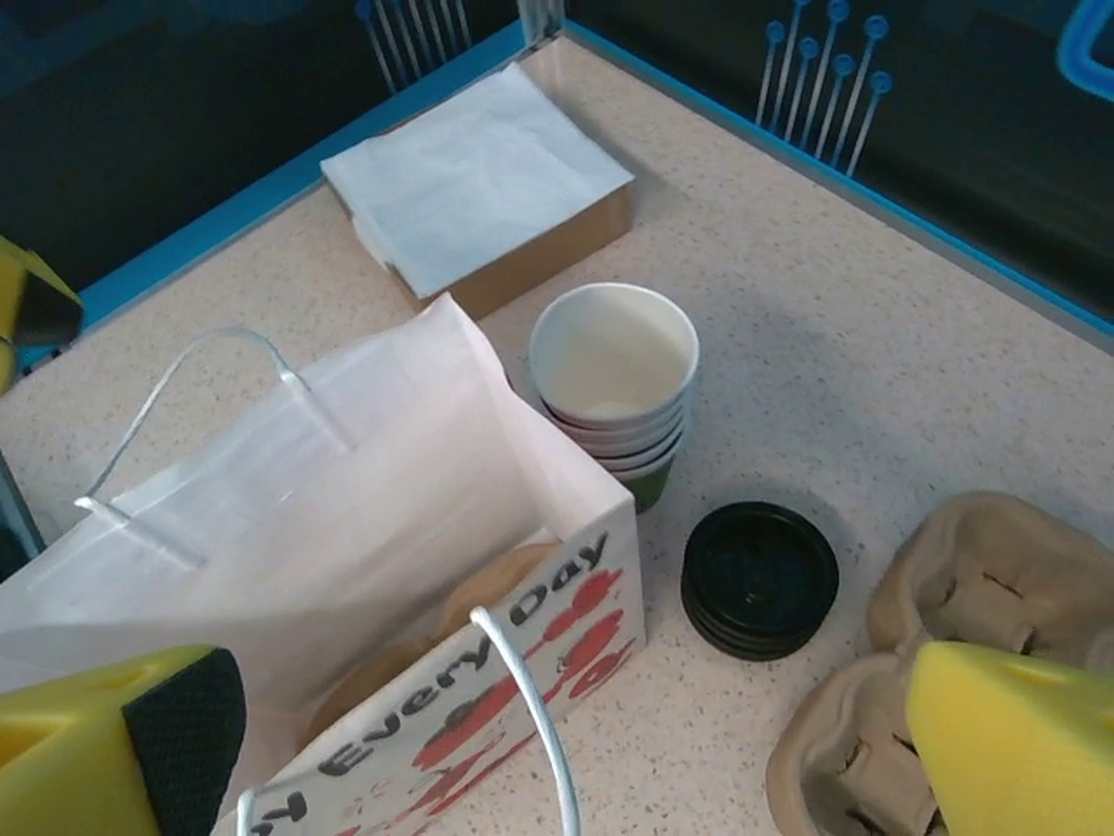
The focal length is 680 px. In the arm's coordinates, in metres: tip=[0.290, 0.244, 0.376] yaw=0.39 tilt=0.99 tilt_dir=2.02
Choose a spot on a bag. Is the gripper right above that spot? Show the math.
Bag: pixel (307, 544)
Where the gripper would land: (624, 790)
Offset right in the picture ≈ -0.136 m
Offset up in the picture ≈ 0.093 m
Picture right, in the arm's axes = (cos(yaw), sin(yaw)) = (cos(0.39), sin(0.39)) = (0.925, 0.380)
Picture up, in the arm's axes = (-sin(yaw), cos(yaw)) = (-0.380, 0.925)
Move = offset right · picture right + offset up · picture up = -0.136 · (0.925, 0.380) + 0.093 · (-0.380, 0.925) = (-0.161, 0.034) m
New position = tip + move = (0.290, 0.244) + (-0.161, 0.034) = (0.129, 0.278) m
Length of the move = √((-0.161)² + 0.034²) = 0.165 m
Lined up (within 0.02 m)? 0.165 ≥ 0.02, so no
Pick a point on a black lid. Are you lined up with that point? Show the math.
Black lid: pixel (759, 579)
Where the gripper would land: (624, 790)
Offset right in the picture ≈ 0.090 m
Offset up in the picture ≈ 0.113 m
Picture right, in the arm's axes = (cos(yaw), sin(yaw)) = (cos(0.39), sin(0.39)) = (0.925, 0.380)
Picture up, in the arm's axes = (-sin(yaw), cos(yaw)) = (-0.380, 0.925)
Move = offset right · picture right + offset up · picture up = 0.090 · (0.925, 0.380) + 0.113 · (-0.380, 0.925) = (0.040, 0.139) m
New position = tip + move = (0.290, 0.244) + (0.040, 0.139) = (0.330, 0.383) m
Length of the move = √(0.040² + 0.139²) = 0.145 m
Lined up (within 0.02 m)? 0.145 ≥ 0.02, so no
